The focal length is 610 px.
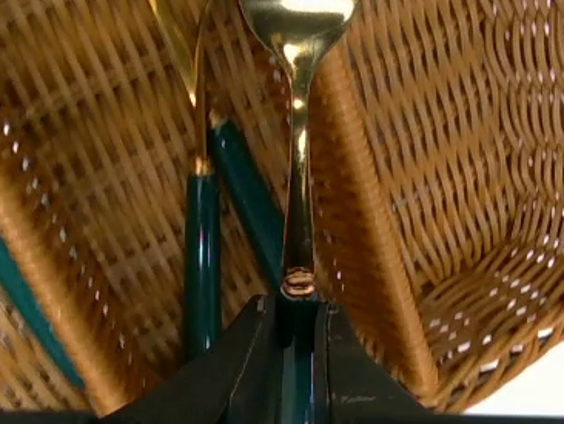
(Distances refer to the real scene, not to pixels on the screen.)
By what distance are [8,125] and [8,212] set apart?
46 millimetres

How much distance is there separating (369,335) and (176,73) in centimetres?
11.2

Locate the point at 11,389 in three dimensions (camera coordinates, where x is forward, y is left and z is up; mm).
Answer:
(200, 89, -58)

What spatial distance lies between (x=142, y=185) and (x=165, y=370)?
0.225 ft

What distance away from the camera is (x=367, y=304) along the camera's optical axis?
0.665 ft

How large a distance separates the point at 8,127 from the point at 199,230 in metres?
0.063

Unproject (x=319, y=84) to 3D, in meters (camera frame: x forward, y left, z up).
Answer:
(0.164, -0.010, 0.034)

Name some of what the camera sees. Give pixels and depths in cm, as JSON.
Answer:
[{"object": "gold fork", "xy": [299, 11], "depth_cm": 13.5}]

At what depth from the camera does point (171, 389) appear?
0.293ft

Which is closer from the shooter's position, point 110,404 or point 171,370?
point 110,404

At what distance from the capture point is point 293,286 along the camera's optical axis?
137mm

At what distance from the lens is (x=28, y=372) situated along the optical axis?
7.89 inches

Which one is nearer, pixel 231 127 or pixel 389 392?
pixel 389 392

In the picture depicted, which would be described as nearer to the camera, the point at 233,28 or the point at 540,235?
the point at 233,28

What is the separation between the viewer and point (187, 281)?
0.204 metres

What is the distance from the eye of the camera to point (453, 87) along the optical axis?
0.770 ft

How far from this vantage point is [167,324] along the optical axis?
213mm

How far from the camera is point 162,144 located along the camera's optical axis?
0.198 m
